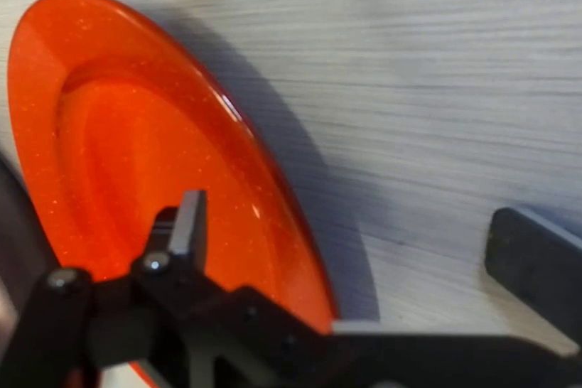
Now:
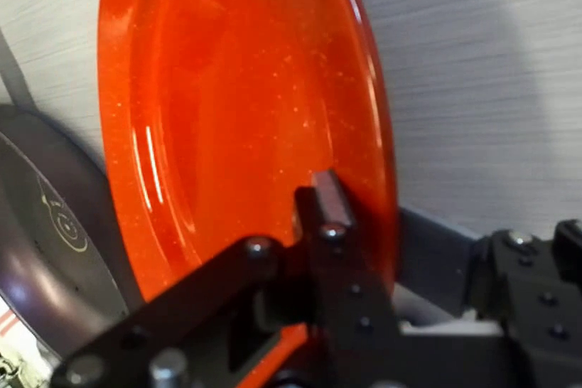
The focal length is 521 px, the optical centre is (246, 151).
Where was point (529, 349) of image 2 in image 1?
on the gripper
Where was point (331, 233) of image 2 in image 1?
on the gripper
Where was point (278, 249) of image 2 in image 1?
on the gripper
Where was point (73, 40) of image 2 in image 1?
hidden
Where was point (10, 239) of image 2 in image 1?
out of view
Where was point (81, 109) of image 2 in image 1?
hidden
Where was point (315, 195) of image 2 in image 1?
moved
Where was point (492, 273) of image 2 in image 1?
on the gripper
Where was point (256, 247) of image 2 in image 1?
on the gripper
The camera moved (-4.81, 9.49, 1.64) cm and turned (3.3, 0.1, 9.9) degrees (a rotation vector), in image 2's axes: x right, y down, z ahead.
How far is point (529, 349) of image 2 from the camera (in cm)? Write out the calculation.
In image 1: it moves with the camera, so can't triangulate
Depth by eye ≈ 8.2 cm
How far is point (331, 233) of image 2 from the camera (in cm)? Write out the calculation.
In image 1: it moves with the camera, so can't triangulate
Depth by eye ≈ 12.7 cm
